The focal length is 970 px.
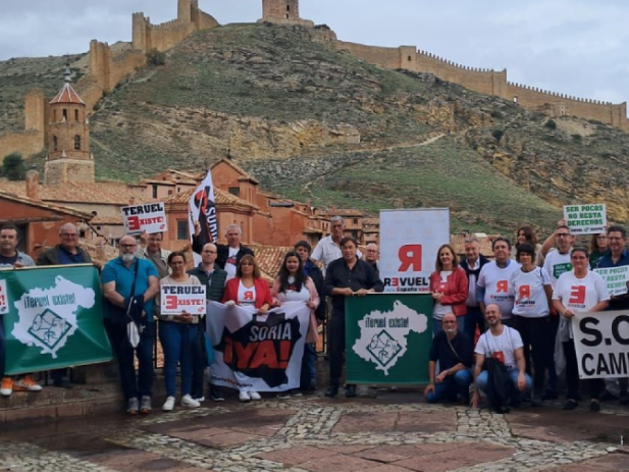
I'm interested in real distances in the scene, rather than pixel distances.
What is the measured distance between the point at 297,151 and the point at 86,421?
66.2m

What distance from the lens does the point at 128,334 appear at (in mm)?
8802

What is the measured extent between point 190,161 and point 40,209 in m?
48.9

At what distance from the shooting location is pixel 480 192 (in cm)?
5639

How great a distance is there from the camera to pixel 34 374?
8884 millimetres

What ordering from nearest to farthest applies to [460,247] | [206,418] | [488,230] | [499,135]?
[206,418], [460,247], [488,230], [499,135]

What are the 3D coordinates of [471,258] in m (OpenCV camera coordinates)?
(1.53, 0.22, 9.41)

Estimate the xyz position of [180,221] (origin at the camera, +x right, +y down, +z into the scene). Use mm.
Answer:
(-4649, -508, 34861)

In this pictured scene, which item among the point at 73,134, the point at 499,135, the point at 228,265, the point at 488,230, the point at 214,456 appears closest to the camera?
the point at 214,456

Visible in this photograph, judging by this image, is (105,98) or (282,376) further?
(105,98)

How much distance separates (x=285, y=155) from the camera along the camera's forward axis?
7311cm

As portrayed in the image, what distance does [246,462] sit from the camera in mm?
6570

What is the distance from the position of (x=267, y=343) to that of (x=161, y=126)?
214ft

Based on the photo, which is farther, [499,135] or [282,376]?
[499,135]

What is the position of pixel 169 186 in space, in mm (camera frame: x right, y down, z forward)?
(-6334, -2213, 43812)

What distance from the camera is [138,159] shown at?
65.6m

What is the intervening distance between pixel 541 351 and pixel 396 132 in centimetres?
7061

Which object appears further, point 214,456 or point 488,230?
point 488,230

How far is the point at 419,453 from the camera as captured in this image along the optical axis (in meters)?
6.60

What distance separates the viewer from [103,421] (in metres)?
8.37

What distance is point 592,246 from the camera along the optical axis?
31.2 feet

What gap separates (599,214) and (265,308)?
363cm

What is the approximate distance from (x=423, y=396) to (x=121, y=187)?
3753 cm
